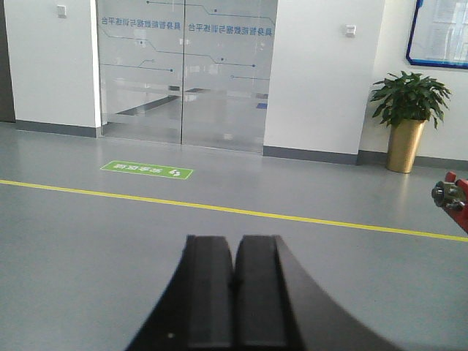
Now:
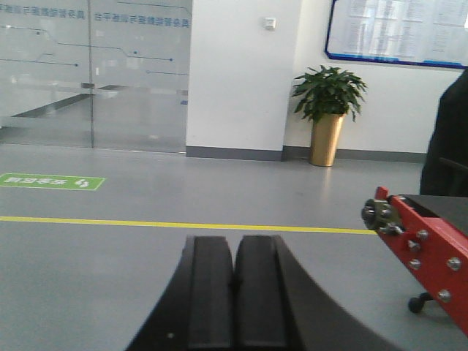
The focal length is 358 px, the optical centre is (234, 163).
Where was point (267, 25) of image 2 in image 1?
[347, 33]
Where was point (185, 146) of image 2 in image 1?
[262, 146]
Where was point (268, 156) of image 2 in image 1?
[343, 159]
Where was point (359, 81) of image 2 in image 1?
[442, 87]
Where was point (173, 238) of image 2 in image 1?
[251, 224]
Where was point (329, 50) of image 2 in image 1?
[411, 56]
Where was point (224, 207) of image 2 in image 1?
[298, 202]
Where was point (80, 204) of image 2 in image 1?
[172, 189]
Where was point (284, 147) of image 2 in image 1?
[360, 151]
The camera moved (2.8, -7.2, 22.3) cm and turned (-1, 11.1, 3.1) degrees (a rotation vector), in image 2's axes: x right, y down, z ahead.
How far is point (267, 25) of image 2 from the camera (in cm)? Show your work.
Same point in image 1: (347, 33)
Lens distortion: small
Without the rotation = (347, 33) rotated by (1, -11.1, -3.1) degrees = (268, 27)
Shift in y = 27 − 25 = 2 px, too small to triangulate
Estimated depth ≈ 316.6 cm
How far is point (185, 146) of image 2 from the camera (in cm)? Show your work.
Same point in image 1: (262, 146)
Lens distortion: small
Without the rotation = (262, 146) rotated by (1, -11.1, -3.1) degrees = (191, 140)
Shift in x = 191 − 185 = 6 px, too small to triangulate
Estimated depth ≈ 345.5 cm
